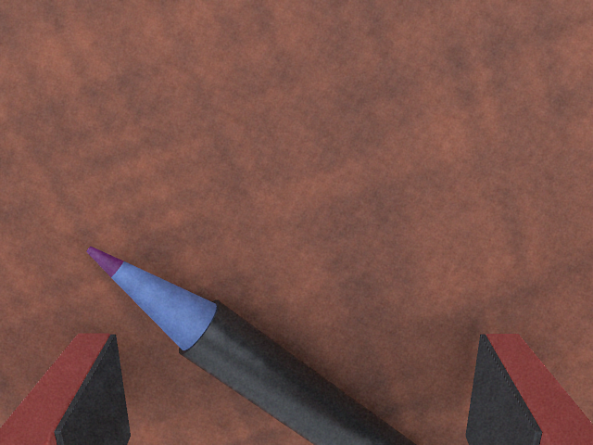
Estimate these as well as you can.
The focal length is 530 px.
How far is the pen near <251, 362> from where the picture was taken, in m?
0.087 meters
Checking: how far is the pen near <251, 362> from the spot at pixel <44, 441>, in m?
0.032 meters
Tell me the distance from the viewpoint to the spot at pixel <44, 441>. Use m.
0.068 meters
